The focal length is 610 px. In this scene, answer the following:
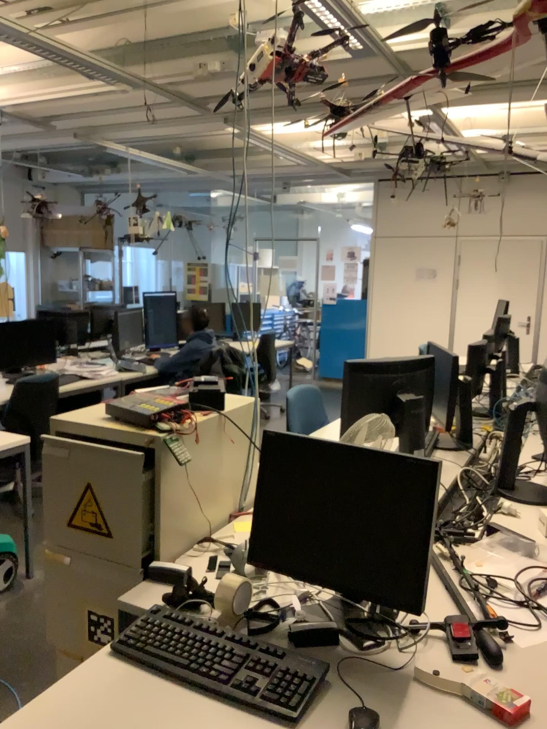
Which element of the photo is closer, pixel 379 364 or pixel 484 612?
pixel 484 612

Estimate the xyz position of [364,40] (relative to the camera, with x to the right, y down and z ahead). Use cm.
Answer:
(21, -71, 138)

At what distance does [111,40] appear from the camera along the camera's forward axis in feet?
13.5

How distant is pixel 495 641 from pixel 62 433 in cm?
130

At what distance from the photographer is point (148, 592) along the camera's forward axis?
1579mm

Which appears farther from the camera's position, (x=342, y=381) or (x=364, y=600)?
(x=342, y=381)

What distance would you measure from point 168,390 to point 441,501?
3.86 ft

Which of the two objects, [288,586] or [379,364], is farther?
[379,364]

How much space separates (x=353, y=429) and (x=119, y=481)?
0.77 m

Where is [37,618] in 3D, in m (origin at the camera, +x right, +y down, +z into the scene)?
(-1.05, 1.17, 2.73)

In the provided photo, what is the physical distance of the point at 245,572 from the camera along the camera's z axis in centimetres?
168

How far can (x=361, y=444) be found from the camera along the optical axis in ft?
6.10

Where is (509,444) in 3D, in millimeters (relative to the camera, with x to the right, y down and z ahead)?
(967, 357, 2486)

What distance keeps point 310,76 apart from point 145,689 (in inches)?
85.3

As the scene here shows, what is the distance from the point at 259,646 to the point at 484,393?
2.92 meters

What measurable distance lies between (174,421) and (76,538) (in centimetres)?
44

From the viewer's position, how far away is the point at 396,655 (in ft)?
4.36

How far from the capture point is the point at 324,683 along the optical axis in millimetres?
1244

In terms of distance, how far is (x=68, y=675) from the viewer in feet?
4.10

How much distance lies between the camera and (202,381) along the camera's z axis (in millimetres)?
2053

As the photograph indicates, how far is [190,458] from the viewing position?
185 cm

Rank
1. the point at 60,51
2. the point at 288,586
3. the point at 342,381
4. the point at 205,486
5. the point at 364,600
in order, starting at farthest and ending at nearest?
the point at 60,51
the point at 342,381
the point at 205,486
the point at 288,586
the point at 364,600

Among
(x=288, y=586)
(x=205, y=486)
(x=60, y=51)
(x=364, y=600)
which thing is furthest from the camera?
(x=60, y=51)
